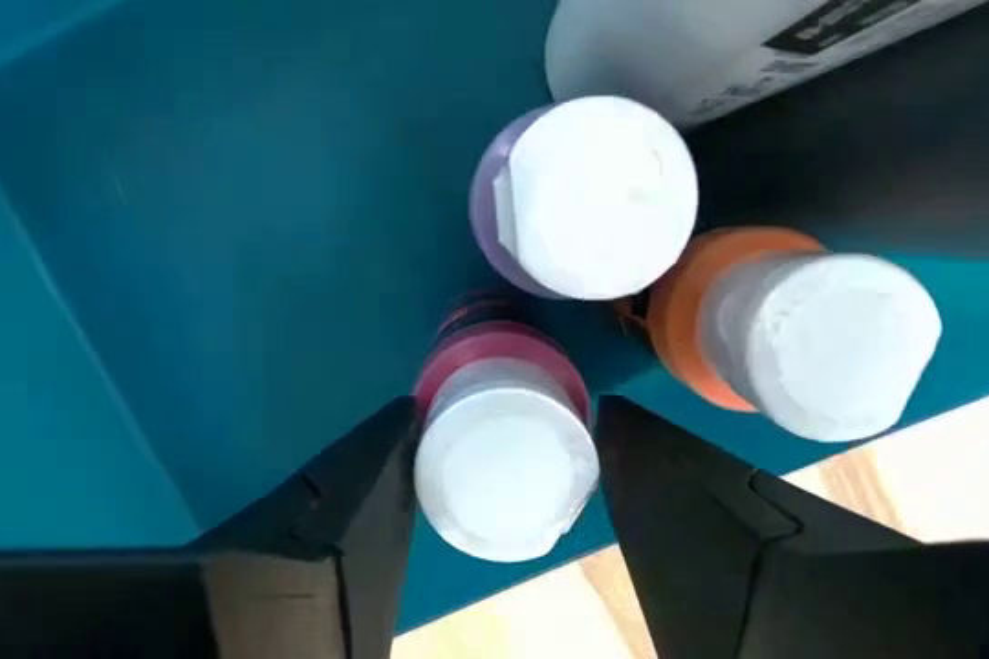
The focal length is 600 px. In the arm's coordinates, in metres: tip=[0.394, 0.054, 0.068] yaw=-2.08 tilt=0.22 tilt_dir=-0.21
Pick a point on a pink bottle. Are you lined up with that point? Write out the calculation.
Pink bottle: at (495, 357)
Where the gripper would land: (520, 427)
Offset right in the image ≈ -0.005 m
Offset up in the image ≈ 0.015 m
Image right, in the arm's axes = (cos(yaw), sin(yaw)) = (cos(-2.08), sin(-2.08)) = (-0.487, -0.873)
Image up, in the arm's axes = (-sin(yaw), cos(yaw)) = (0.873, -0.487)
Move = offset right * image right + offset up * image up = -0.005 * (-0.487, -0.873) + 0.015 * (0.873, -0.487) = (0.016, -0.003) m
Target = tip + move = (0.394, 0.054) + (0.016, -0.003) = (0.410, 0.051) m
Length of the move = sqrt(0.016^2 + (-0.003)^2) = 0.016 m
Lined up (within 0.02 m)? 0.016 < 0.02, so yes
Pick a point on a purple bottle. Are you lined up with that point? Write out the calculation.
Purple bottle: at (586, 191)
Where the gripper would land: (520, 427)
Offset right in the image ≈ 0.007 m
Offset up in the image ≈ 0.041 m
Image right, in the arm's axes = (cos(yaw), sin(yaw)) = (cos(-2.08), sin(-2.08)) = (-0.487, -0.873)
Image up, in the arm's axes = (-sin(yaw), cos(yaw)) = (0.873, -0.487)
Move = offset right * image right + offset up * image up = 0.007 * (-0.487, -0.873) + 0.041 * (0.873, -0.487) = (0.032, -0.026) m
Target = tip + move = (0.394, 0.054) + (0.032, -0.026) = (0.426, 0.028) m
Length of the move = sqrt(0.032^2 + (-0.026)^2) = 0.041 m
Lined up (within 0.02 m)? 0.041 >= 0.02, so no
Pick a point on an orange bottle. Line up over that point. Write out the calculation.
Orange bottle: at (825, 348)
Where the gripper would land: (520, 427)
Offset right in the image ≈ 0.039 m
Offset up in the image ≈ 0.021 m
Image right, in the arm's axes = (cos(yaw), sin(yaw)) = (cos(-2.08), sin(-2.08)) = (-0.487, -0.873)
Image up, in the arm's axes = (-sin(yaw), cos(yaw)) = (0.873, -0.487)
Move = offset right * image right + offset up * image up = 0.039 * (-0.487, -0.873) + 0.021 * (0.873, -0.487) = (-0.001, -0.044) m
Target = tip + move = (0.394, 0.054) + (-0.001, -0.044) = (0.393, 0.010) m
Length of the move = sqrt((-0.001)^2 + (-0.044)^2) = 0.044 m
Already lined up (within 0.02 m)? 0.044 >= 0.02, so no
